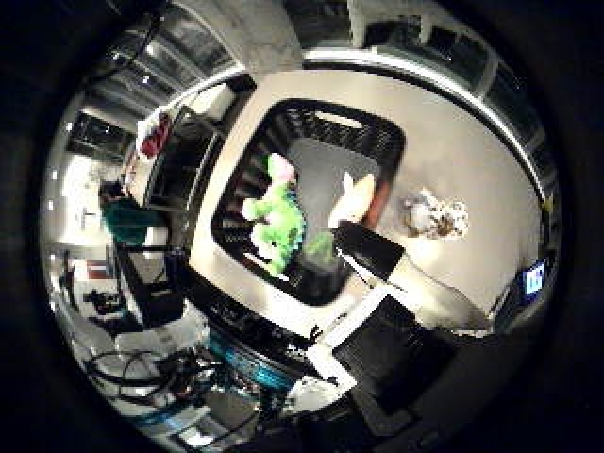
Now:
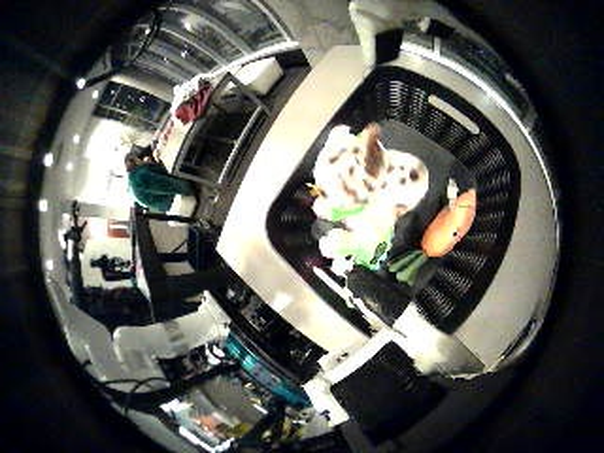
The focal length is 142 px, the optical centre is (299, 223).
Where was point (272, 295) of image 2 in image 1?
[233, 288]
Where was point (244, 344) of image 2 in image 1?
[221, 337]
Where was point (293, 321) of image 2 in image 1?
[255, 308]
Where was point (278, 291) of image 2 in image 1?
[236, 284]
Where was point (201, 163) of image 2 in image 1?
[168, 193]
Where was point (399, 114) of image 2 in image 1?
[301, 132]
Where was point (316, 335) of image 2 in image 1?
[277, 318]
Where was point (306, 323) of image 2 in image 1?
[266, 308]
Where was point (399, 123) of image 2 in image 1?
[305, 139]
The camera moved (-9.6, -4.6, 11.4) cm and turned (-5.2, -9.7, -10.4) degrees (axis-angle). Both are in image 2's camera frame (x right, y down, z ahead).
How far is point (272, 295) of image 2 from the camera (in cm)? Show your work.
In image 1: (233, 288)
Lens distortion: too large to triangulate
Depth by eye ≈ 34.3 cm
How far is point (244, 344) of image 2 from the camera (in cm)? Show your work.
In image 1: (221, 337)
Lens distortion: too large to triangulate
Depth by eye ≈ 30.6 cm
